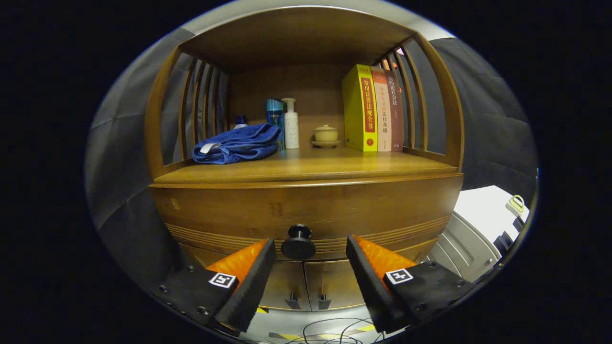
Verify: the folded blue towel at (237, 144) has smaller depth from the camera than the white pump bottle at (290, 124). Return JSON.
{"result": true}
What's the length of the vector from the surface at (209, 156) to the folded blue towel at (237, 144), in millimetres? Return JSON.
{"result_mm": 77}
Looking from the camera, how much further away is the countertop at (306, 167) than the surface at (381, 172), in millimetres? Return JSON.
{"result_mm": 29}
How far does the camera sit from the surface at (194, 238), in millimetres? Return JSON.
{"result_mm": 202}
